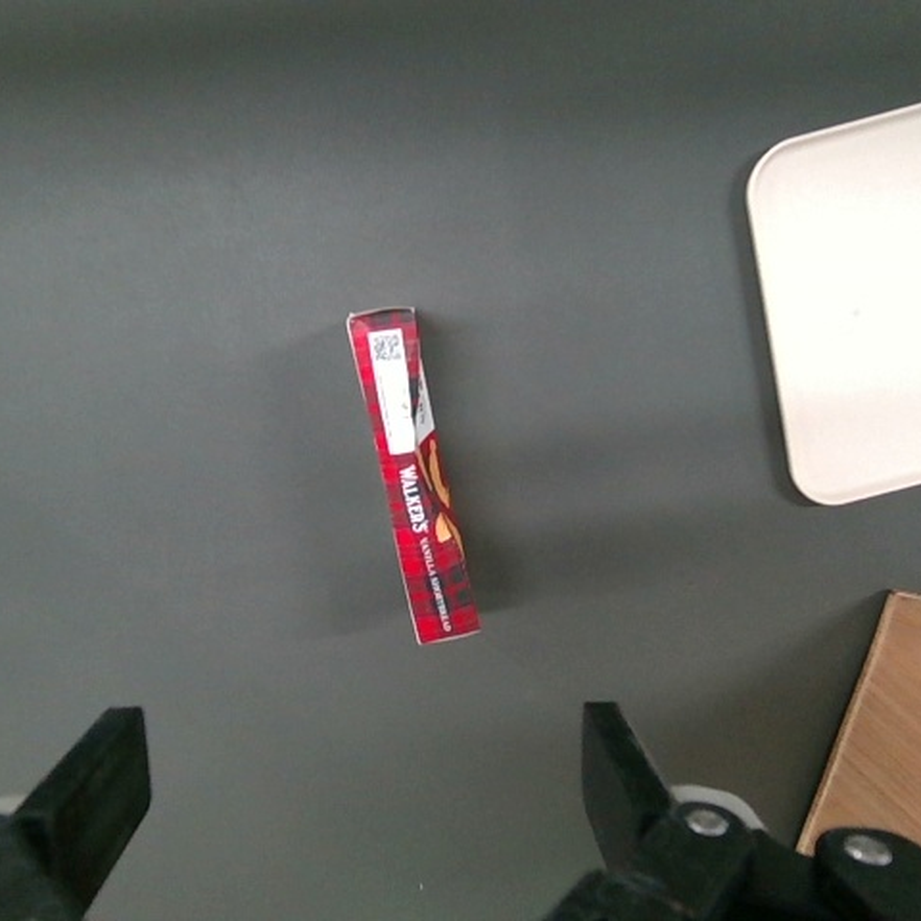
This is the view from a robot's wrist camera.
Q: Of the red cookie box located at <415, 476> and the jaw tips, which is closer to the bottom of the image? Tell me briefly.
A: The jaw tips are closer to the bottom edge than the red cookie box located at <415, 476>.
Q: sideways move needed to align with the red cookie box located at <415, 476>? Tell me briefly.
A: It comes to 1.5 cm to the right.
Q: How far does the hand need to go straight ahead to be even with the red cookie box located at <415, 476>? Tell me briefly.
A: Approx. 29.3 cm.
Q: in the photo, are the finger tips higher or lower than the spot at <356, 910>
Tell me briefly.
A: In the photo, the finger tips appear higher than the spot at <356, 910>.
